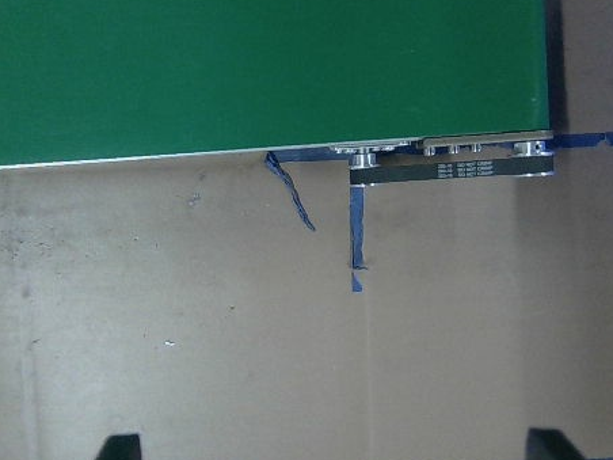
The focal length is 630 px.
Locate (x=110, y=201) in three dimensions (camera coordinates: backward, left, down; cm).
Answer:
(-45.6, 14.3, -2.1)

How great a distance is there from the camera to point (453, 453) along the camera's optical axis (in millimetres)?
477

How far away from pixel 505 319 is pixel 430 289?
0.059 metres

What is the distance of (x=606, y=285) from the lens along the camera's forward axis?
1.539 feet

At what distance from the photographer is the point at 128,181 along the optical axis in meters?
0.455

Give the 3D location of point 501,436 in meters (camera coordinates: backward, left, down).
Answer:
(-0.477, -0.144, 0.153)

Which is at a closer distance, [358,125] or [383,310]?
[358,125]

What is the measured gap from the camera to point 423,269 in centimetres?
46.5

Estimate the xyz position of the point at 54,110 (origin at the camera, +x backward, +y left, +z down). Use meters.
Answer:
(-0.380, 0.154, -0.073)

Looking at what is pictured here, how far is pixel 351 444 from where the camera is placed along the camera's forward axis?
1.558 ft

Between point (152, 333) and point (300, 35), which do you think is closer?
point (300, 35)

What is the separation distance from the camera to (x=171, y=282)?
0.462 meters

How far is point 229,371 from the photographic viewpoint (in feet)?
1.538

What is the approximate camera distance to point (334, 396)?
472 millimetres

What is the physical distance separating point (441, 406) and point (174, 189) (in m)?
0.254

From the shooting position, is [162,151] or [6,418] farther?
[6,418]

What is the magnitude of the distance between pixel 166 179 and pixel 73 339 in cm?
13.8

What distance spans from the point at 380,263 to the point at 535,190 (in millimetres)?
123

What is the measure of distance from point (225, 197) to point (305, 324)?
0.364 feet

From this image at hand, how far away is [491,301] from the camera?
0.468m

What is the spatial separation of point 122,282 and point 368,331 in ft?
0.605
